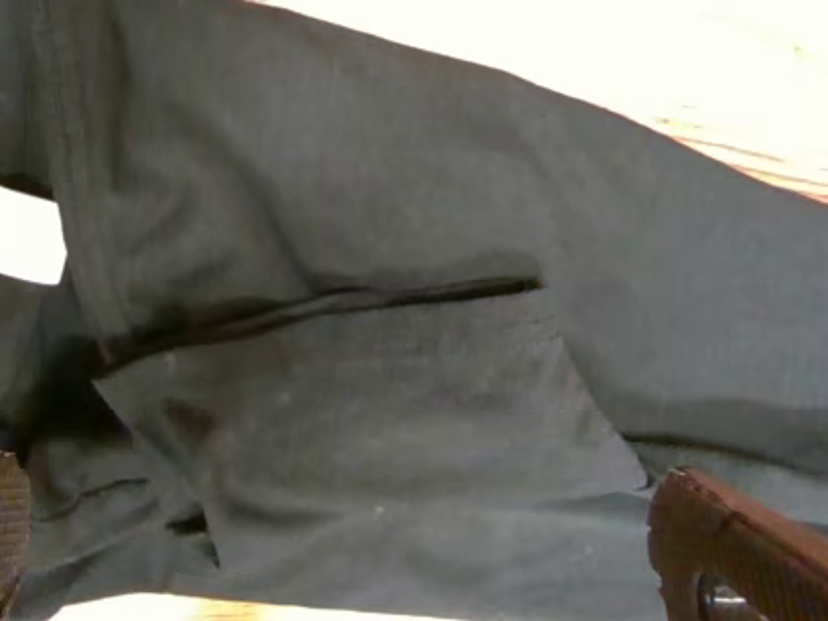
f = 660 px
Prompt: Estimate the left/right move needed to align the gripper with the white label at (9, 242). Give it in mm. Reply in plain English.
Response: 105 mm to the left, approximately.

Prompt: So is the fabric at (429, 305) left of the fingers, or right of them? Reply in plain English.
Response: Confirmed: right.

